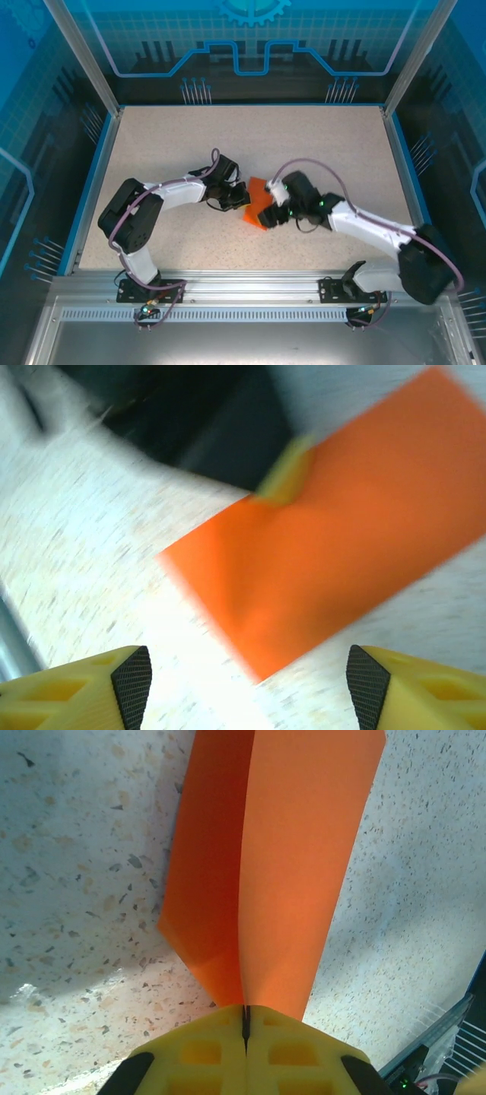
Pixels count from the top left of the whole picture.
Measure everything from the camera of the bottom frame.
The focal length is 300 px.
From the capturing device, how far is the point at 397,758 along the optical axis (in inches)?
6.05

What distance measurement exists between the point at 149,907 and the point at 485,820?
315mm

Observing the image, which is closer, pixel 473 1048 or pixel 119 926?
pixel 119 926

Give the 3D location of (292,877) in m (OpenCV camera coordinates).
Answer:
(0.020, -0.014, 0.121)

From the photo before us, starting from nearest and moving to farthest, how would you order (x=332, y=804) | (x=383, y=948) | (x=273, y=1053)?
1. (x=273, y=1053)
2. (x=332, y=804)
3. (x=383, y=948)

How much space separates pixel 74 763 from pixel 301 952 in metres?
0.12

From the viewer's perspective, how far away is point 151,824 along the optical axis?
0.293 ft

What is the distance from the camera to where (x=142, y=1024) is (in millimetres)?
114

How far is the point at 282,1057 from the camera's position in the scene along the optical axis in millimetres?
70

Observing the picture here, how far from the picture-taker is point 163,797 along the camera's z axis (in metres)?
0.09

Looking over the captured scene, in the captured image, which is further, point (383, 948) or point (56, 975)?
point (383, 948)

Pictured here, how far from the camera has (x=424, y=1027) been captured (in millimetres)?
416

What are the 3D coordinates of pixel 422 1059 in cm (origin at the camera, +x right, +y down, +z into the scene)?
(26.5, 21.9, 43.4)

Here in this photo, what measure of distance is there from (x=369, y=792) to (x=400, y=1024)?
0.29m

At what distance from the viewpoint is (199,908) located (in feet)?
0.33

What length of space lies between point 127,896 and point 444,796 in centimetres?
21.7

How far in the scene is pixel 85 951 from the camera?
0.09 metres
